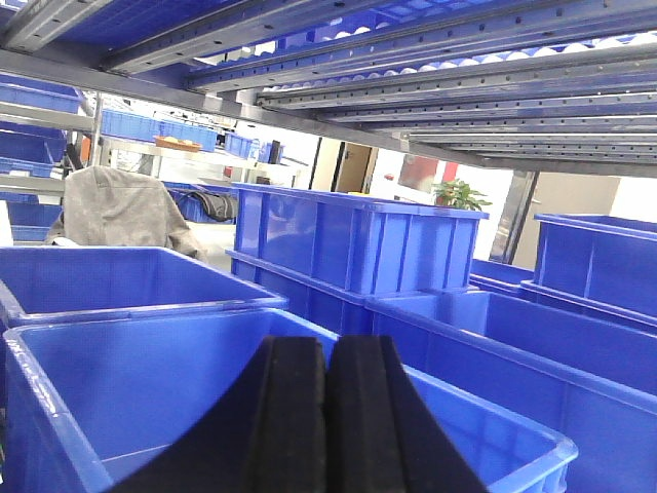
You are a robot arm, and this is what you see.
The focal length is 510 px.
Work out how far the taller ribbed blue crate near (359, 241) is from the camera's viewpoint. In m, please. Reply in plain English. The range from the camera to the taller ribbed blue crate near (359, 241) is 0.835 m.
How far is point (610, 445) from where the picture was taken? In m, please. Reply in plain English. Measured from the camera, point (610, 445) is 0.518 m away.
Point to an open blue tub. (124, 381)
